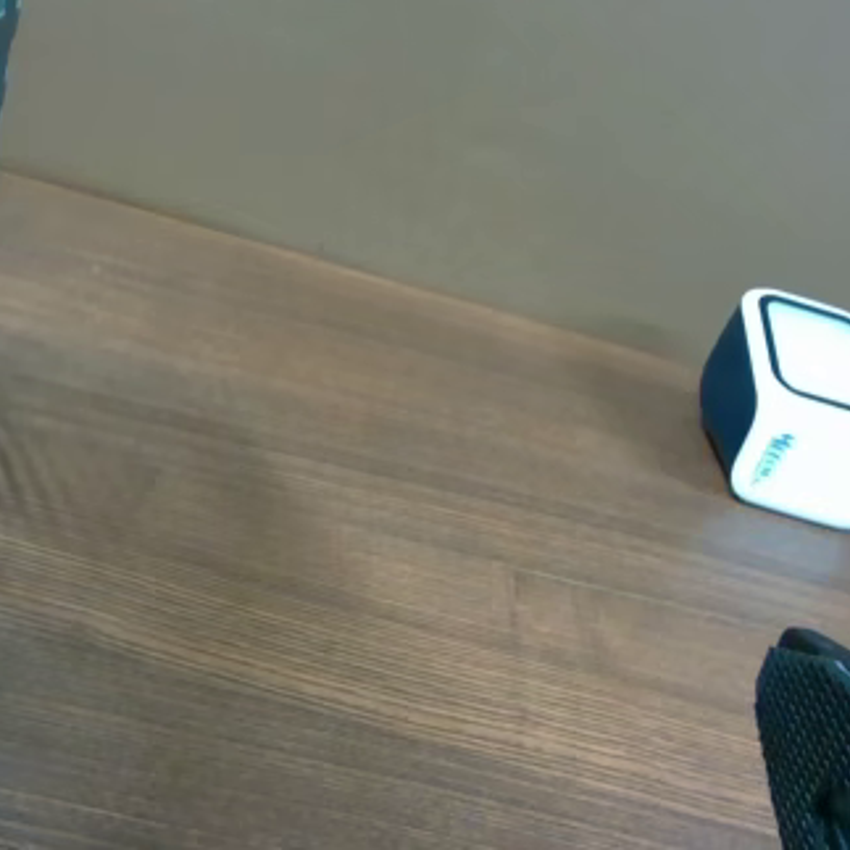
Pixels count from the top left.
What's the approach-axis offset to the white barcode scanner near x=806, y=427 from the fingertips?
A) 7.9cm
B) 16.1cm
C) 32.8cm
C) 32.8cm
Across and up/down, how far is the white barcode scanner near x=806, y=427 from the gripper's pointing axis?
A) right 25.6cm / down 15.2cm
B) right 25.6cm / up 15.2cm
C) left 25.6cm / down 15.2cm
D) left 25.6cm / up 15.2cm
A) right 25.6cm / down 15.2cm
